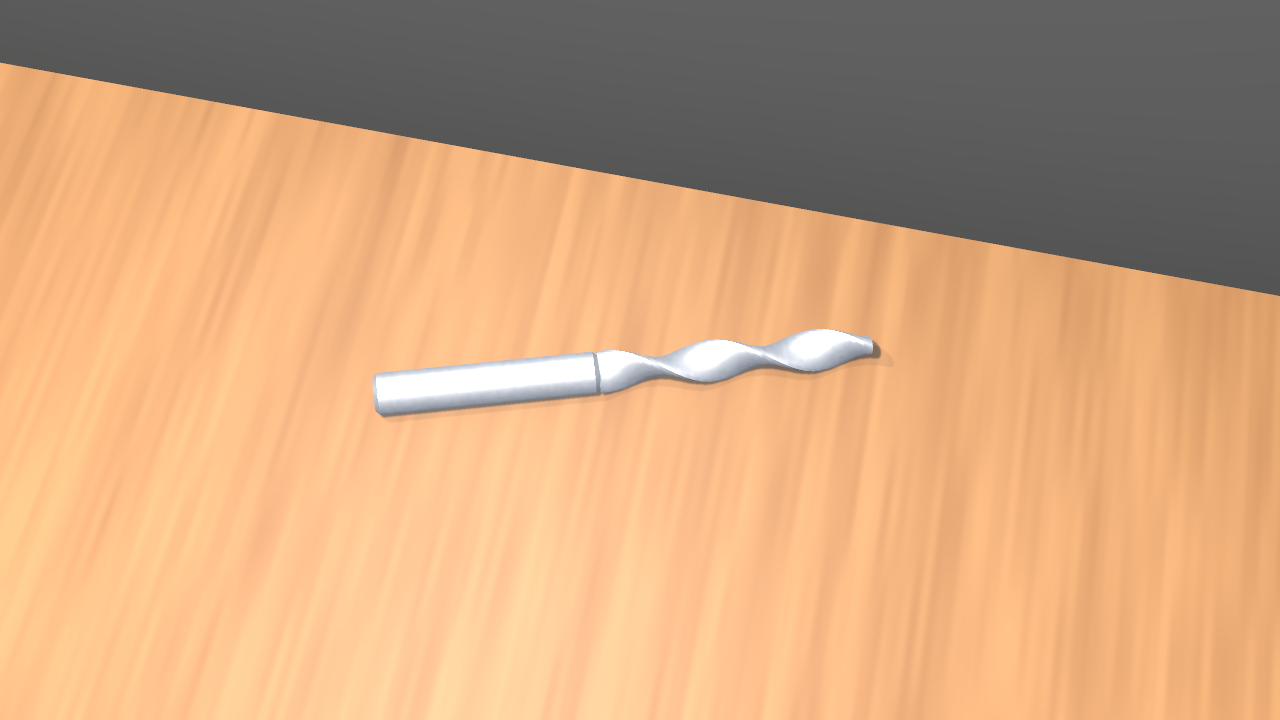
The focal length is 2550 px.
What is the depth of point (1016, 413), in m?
0.401
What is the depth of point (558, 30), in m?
0.407
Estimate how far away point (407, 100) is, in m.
0.430
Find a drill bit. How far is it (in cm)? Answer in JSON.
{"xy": [603, 371], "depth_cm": 40.1}
